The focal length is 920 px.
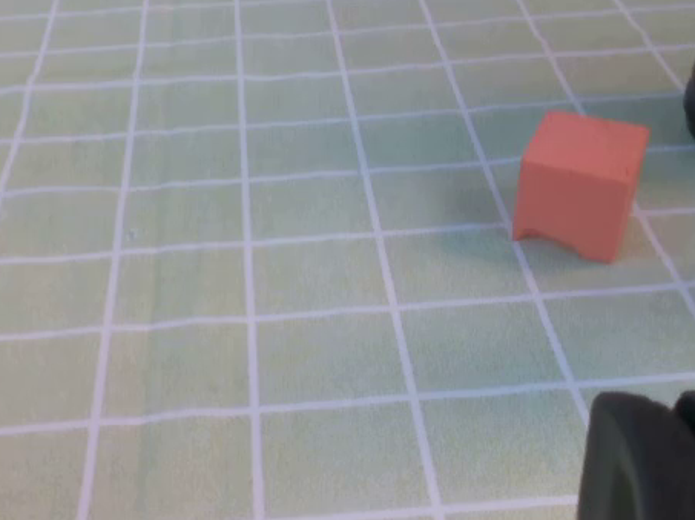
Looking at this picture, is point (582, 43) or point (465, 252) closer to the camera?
point (465, 252)

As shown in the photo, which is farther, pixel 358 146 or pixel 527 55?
pixel 527 55

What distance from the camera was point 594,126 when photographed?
1.069 ft

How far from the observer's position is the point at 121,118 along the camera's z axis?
1.314 ft

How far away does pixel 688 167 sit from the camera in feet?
1.20

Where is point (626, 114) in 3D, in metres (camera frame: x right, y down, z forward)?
(0.116, -0.061, 0.395)

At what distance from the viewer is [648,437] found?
0.336ft

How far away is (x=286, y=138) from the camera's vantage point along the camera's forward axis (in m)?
0.39

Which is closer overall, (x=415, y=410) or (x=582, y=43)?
(x=415, y=410)

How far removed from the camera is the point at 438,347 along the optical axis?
297mm

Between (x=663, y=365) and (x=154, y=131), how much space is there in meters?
0.22

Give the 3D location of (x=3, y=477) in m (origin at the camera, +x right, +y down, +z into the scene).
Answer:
(-0.098, 0.062, 0.261)

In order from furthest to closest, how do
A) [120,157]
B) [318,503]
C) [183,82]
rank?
[183,82] → [120,157] → [318,503]

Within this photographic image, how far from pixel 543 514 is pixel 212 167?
0.633 feet

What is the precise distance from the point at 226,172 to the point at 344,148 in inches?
1.97

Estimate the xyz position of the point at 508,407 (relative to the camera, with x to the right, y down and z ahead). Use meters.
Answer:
(0.048, 0.044, 0.278)

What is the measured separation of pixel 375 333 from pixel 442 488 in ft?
0.20

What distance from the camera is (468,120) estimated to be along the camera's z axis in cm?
39.4

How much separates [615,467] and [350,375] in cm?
18.9

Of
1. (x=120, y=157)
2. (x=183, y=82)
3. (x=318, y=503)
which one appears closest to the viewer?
(x=318, y=503)

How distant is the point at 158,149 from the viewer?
0.38m

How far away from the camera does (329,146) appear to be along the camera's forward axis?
0.38m

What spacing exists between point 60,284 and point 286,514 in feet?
0.41
